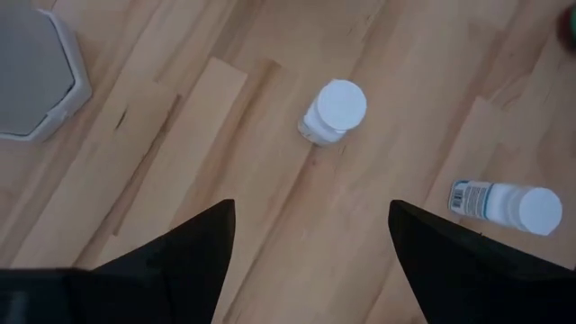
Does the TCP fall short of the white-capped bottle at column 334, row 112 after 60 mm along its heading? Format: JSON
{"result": true}

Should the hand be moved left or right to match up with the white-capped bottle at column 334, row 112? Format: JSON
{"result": "right"}

